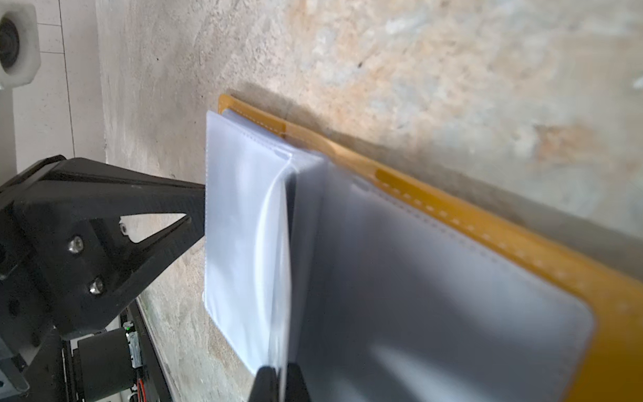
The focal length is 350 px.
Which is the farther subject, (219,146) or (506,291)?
(219,146)

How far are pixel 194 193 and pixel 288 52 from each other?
76mm

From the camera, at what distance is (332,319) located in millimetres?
112

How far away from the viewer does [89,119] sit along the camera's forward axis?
1.834 ft

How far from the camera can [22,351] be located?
0.135 meters

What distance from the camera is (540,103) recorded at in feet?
0.220

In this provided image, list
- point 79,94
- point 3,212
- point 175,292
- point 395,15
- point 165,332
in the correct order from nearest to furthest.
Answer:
point 395,15
point 3,212
point 175,292
point 165,332
point 79,94

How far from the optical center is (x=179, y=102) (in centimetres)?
21.8

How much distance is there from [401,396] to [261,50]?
0.383 feet

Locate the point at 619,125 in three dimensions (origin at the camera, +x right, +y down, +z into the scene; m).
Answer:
(0.044, -0.011, 0.060)

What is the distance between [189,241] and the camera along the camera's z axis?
0.168 metres

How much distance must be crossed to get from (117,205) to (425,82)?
0.419ft

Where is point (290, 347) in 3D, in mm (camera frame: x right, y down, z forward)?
(-12, 46, 123)

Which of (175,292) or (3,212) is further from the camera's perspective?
(175,292)

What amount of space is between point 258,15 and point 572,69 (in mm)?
107

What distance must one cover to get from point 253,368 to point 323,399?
41 mm

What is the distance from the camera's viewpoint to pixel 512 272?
0.237ft

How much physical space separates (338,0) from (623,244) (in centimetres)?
8.2

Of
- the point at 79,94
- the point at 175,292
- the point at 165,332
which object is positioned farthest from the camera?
the point at 79,94

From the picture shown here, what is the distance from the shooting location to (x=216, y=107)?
175mm

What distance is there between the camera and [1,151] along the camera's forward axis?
144 mm

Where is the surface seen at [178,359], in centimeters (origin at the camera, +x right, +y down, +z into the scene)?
(-12.4, 12.6, 29.7)

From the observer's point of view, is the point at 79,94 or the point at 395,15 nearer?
the point at 395,15
